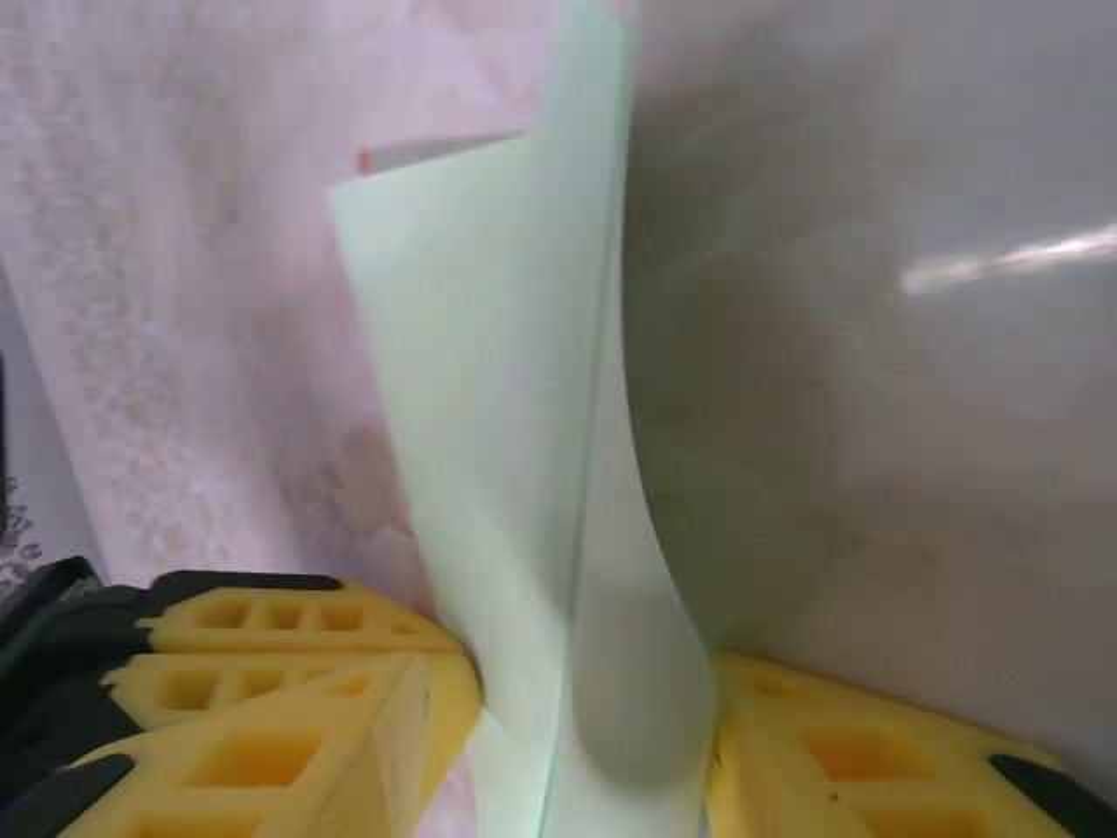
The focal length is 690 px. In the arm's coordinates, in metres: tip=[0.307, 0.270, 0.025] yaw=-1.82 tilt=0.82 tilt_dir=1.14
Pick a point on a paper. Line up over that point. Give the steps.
Paper: at (479, 252)
Spot straight below the gripper: (602, 660)
Offset right in the picture ≈ -0.031 m
Offset up in the picture ≈ 0.055 m
Picture right, in the arm's axes = (cos(yaw), sin(yaw)) = (cos(-1.82), sin(-1.82)) = (-0.247, -0.969)
Picture up, in the arm's axes = (-sin(yaw), cos(yaw)) = (0.969, -0.247)
Move = offset right × picture right + offset up × picture up = -0.031 × (-0.247, -0.969) + 0.055 × (0.969, -0.247) = (0.061, 0.016) m
Goal = tip + move = (0.307, 0.270) + (0.061, 0.016) = (0.368, 0.286) m
Distance to move = √(0.061² + 0.016²) = 0.063 m
Lined up before moving (within 0.02 m)? 0.063 ≥ 0.02, so no
